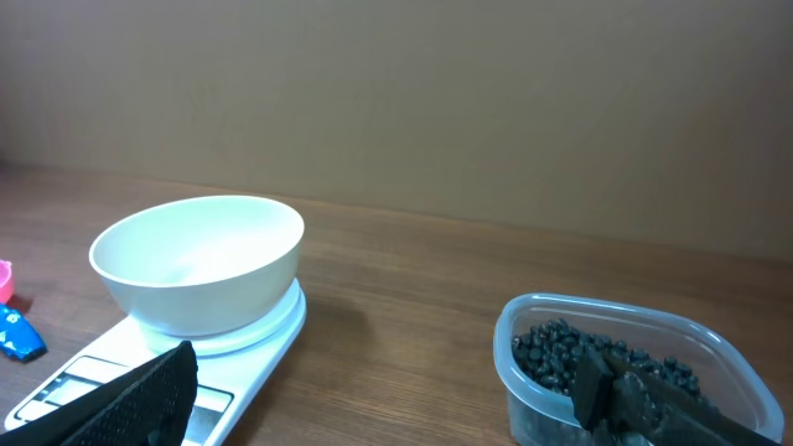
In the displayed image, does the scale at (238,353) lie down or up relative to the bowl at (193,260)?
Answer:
Down.
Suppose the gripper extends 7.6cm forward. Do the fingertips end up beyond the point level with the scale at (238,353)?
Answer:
No.
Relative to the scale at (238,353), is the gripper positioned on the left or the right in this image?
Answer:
Right.
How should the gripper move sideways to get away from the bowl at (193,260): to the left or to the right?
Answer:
Right.
